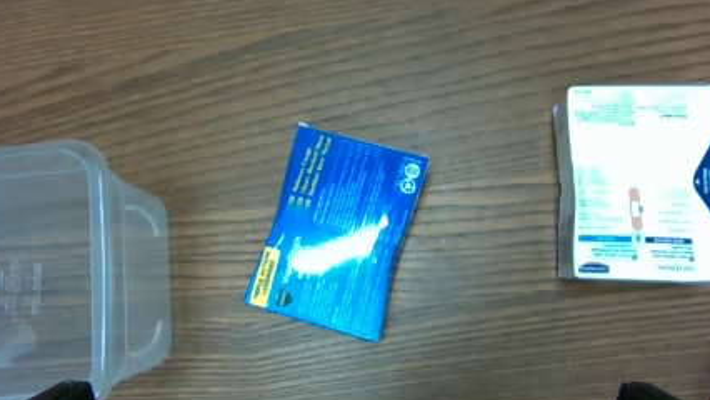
Comparing the spot at pixel (172, 127) and the spot at pixel (374, 279), the smaller distance from the camera belongs to the spot at pixel (374, 279).
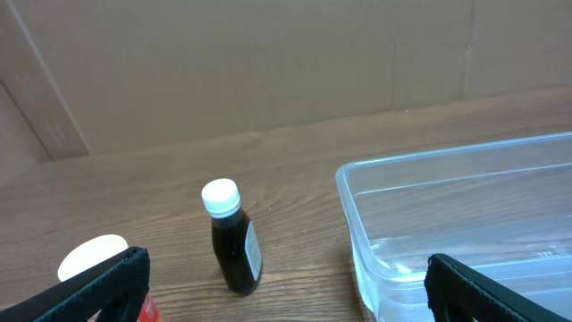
Comparing the spot at pixel (430, 246) and the spot at pixel (185, 68), the smaller distance from the camera belongs to the spot at pixel (430, 246).
